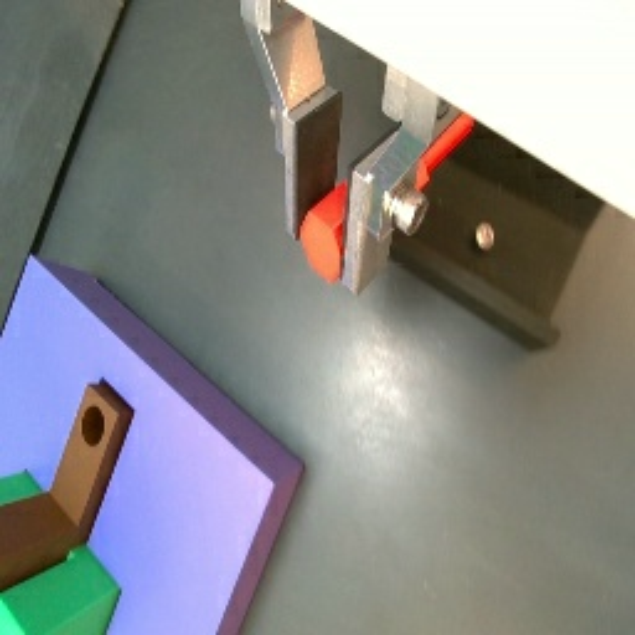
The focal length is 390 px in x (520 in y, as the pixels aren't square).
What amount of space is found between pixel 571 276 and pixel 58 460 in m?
0.34

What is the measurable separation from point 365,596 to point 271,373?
4.89 inches

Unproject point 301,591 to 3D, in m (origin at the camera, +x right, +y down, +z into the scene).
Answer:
(-0.006, 0.135, 0.256)

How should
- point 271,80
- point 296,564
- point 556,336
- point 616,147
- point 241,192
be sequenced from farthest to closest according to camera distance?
1. point 241,192
2. point 296,564
3. point 556,336
4. point 271,80
5. point 616,147

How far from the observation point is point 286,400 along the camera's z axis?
0.888ft

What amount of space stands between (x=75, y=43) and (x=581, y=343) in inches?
16.62

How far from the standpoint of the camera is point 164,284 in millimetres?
312

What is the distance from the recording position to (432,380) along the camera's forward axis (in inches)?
9.50

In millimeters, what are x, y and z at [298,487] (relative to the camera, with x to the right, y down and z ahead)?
(-7, 85, 263)

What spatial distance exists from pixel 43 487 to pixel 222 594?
0.14 m

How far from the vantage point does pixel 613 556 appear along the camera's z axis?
205 millimetres

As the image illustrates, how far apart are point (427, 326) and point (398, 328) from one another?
0.061ft

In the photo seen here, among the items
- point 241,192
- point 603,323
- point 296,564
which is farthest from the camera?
point 241,192

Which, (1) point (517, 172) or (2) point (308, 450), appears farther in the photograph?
(2) point (308, 450)

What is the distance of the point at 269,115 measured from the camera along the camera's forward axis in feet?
0.97

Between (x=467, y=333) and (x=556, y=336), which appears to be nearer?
(x=556, y=336)

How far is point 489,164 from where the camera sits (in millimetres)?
233

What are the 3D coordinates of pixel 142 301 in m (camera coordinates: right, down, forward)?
(-0.137, -0.012, 0.317)

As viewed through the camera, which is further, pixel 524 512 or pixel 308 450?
pixel 308 450

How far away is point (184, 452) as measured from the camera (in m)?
0.23

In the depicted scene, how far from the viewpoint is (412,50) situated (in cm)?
7.3

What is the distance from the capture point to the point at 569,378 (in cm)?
21.8

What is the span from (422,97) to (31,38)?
369 millimetres
